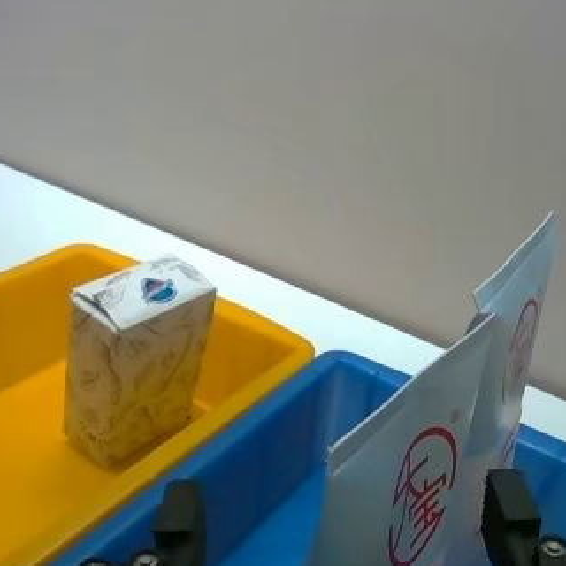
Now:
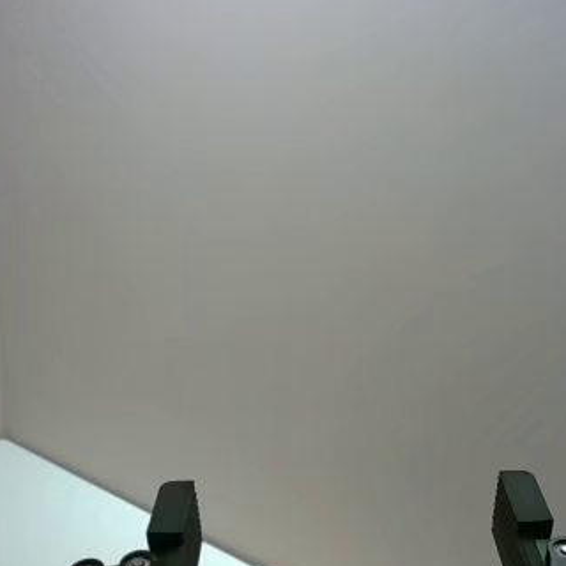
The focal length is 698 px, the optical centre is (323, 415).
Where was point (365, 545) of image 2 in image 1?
[402, 222]
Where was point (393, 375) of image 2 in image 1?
out of view
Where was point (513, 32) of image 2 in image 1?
out of view
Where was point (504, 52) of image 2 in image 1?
out of view
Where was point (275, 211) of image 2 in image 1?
out of view
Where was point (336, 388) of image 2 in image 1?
out of view
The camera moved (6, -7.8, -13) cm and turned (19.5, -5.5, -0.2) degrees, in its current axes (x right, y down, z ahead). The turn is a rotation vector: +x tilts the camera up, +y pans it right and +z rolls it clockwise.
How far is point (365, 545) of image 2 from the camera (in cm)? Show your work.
Match in image 1: (402, 222)
Lens distortion: small
With the camera's turn undone = (402, 222) rotated by (-19.5, 5.5, 0.2) degrees = (468, 464)
Parallax in x = 468 − 365 = 103 px
Pixels from centre = 468 − 323 = 145 px
Depth = (focal length × move right − pixels from centre × move ahead) / parallax = (698 × 6 − 145 × (-13)) / 103 = (4188 − (-1885)) / 103 = 6073 / 103 = 59.0 cm
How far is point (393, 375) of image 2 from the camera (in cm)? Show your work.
Match in image 1: out of view, so can't triangulate
Depth ≈ 53.6 cm
